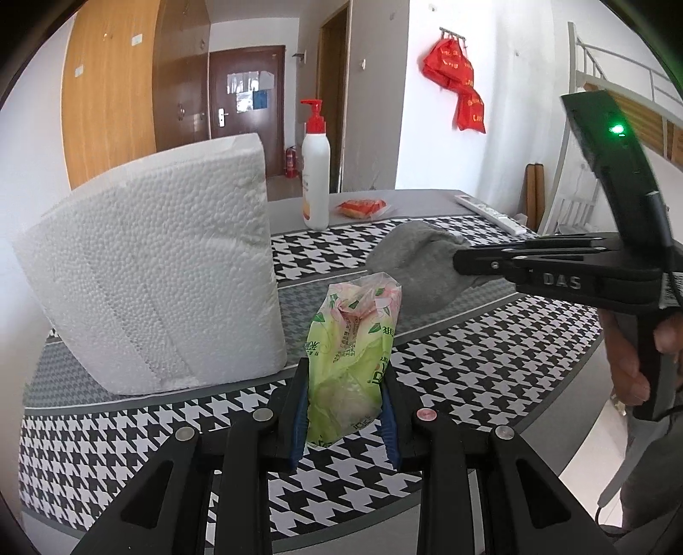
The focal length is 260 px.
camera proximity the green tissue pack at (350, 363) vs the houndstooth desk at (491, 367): the green tissue pack
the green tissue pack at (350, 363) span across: 3.5 centimetres
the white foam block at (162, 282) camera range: 14.4 centimetres
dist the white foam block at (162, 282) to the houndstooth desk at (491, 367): 28.6 centimetres
